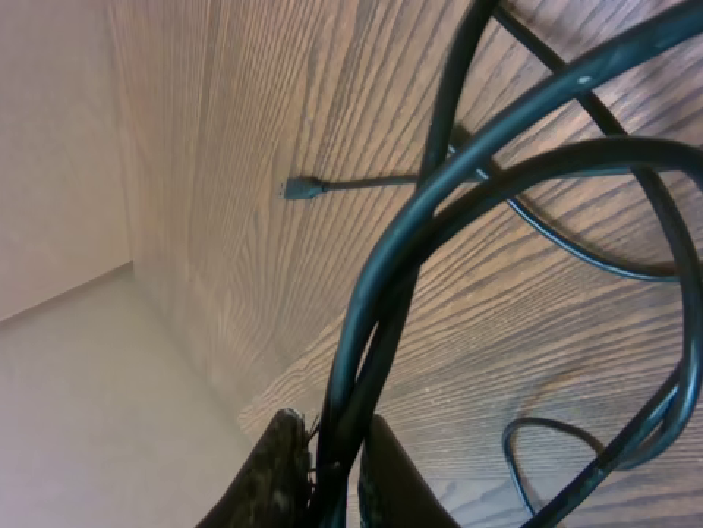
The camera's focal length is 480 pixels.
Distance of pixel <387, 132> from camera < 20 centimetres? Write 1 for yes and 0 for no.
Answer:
0
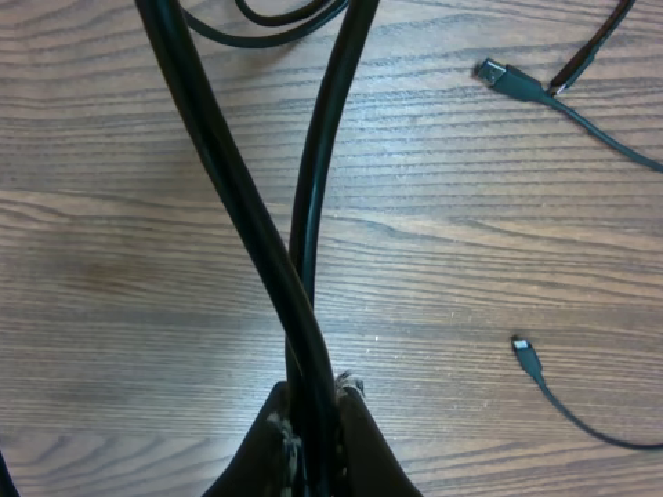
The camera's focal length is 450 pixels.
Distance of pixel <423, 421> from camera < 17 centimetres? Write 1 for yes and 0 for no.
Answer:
0
